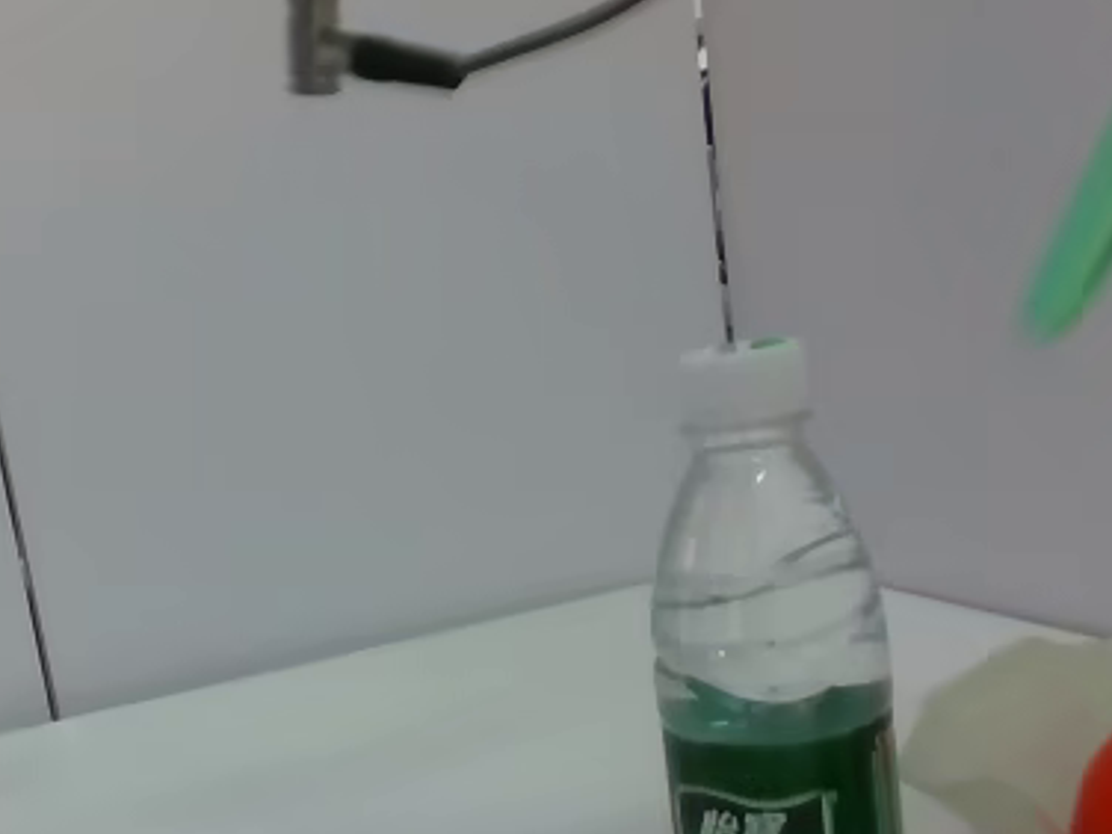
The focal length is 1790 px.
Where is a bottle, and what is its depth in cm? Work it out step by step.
Pixel: (770, 604)
Endpoints: (658, 697), (888, 678)
Apparent span = √((888 - 658)² + (697 - 678)²) = 231 px
Real span ≈ 5.7 cm
Depth = focal length · real span / apparent span = 1790 · 5.7 / 231 = 44.2 cm
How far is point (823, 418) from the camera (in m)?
0.944
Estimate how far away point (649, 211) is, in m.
0.981
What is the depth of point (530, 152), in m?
0.954
